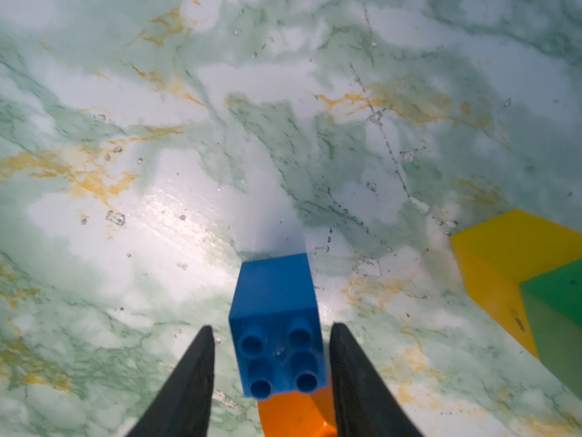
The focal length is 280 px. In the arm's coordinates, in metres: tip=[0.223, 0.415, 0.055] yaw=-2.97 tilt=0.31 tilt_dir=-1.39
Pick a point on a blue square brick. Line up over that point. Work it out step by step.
Blue square brick: pixel (275, 327)
Where the gripper would land: (266, 340)
Error right in the picture ≈ 0.003 m
Error up in the picture ≈ 0.004 m
Picture right, in the arm's axes = (cos(yaw), sin(yaw)) = (cos(-2.97), sin(-2.97)) = (-0.985, -0.171)
Picture up, in the arm's axes = (-sin(yaw), cos(yaw)) = (0.171, -0.985)
Move = error right × picture right + error up × picture up = 0.003 × (-0.985, -0.171) + 0.004 × (0.171, -0.985) = (-0.002, -0.004) m
Goal = tip + move = (0.223, 0.415) + (-0.002, -0.004) = (0.221, 0.411) m
Length of the move = √((-0.002)² + (-0.004)²) = 0.004 m
Lined up before the move (within 0.02 m)? 0.004 < 0.02, so yes
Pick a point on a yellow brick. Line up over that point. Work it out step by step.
Yellow brick: pixel (515, 247)
Where the gripper would land: (266, 340)
Error right in the picture ≈ 0.096 m
Error up in the picture ≈ 0.024 m
Picture right, in the arm's axes = (cos(yaw), sin(yaw)) = (cos(-2.97), sin(-2.97)) = (-0.985, -0.171)
Picture up, in the arm's axes = (-sin(yaw), cos(yaw)) = (0.171, -0.985)
Move = error right × picture right + error up × picture up = 0.096 × (-0.985, -0.171) + 0.024 × (0.171, -0.985) = (-0.090, -0.040) m
Goal = tip + move = (0.223, 0.415) + (-0.090, -0.040) = (0.133, 0.375) m
Length of the move = √((-0.090)² + (-0.040)²) = 0.098 m
Lined up before the move (within 0.02 m)? 0.098 ≥ 0.02, so no
